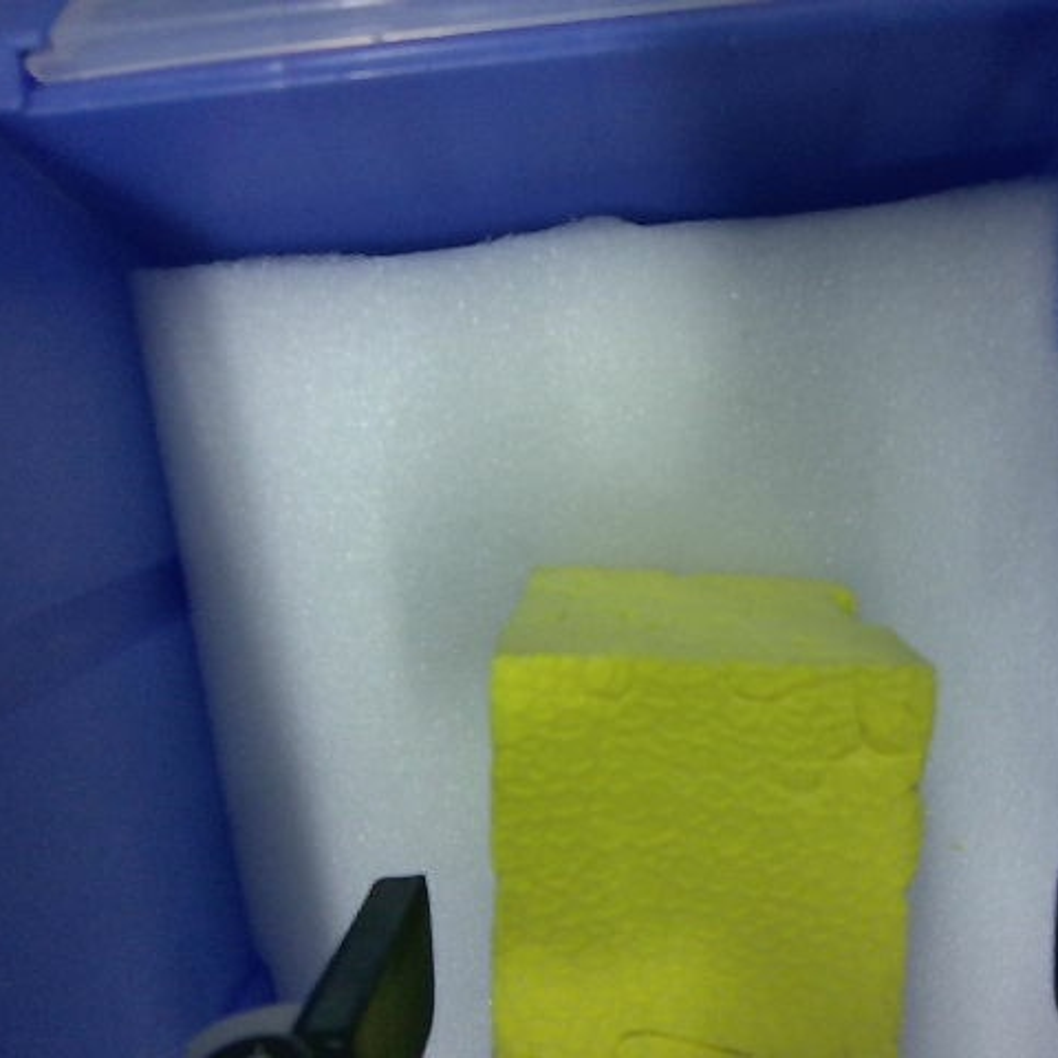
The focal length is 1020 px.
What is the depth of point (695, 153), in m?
0.171
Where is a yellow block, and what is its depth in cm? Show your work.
Location: (710, 739)
Edge pixels: (494, 813), (920, 813)
Span in pixels = 920 − 494 = 426 px
Physical span ≈ 5.7 cm
Distance from the camera = focal length × physical span ÷ span in pixels = 1020 × 5.7 ÷ 426 = 13.6 cm
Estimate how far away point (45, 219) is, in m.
0.158
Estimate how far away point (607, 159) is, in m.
0.171
